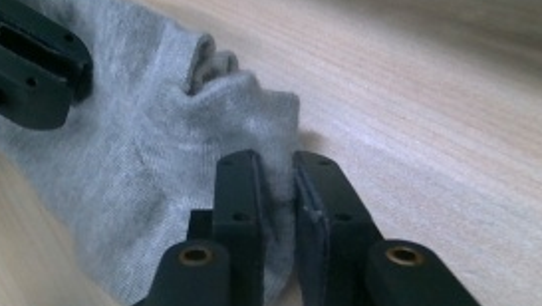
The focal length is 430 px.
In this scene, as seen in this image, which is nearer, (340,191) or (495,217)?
(340,191)

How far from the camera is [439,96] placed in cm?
11.7

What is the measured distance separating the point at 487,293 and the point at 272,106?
0.063 meters

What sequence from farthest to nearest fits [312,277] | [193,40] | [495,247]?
[193,40] > [495,247] > [312,277]

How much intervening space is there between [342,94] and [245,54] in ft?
0.127

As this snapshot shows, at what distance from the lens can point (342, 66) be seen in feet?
0.431

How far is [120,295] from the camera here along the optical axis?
0.107 metres

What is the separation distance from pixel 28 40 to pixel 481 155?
0.425ft

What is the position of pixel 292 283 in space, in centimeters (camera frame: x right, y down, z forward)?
(0.5, 2.9, 9.7)

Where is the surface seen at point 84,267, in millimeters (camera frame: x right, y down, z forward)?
(-55, 34, 122)

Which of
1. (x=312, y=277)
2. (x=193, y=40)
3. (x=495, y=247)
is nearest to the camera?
(x=312, y=277)

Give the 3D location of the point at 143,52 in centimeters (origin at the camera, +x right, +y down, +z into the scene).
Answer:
(-3.9, -3.1, 13.1)

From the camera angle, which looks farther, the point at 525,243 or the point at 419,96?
the point at 419,96

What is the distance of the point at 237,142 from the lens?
0.102 meters

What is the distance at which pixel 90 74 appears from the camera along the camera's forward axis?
0.447 feet

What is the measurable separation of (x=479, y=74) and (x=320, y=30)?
4.8 cm

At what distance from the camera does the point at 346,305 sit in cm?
7.4

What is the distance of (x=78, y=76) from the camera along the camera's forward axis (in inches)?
5.19

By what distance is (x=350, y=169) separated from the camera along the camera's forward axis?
11.8 cm

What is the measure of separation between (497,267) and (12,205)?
0.162 meters

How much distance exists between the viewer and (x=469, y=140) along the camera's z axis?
11.1 cm
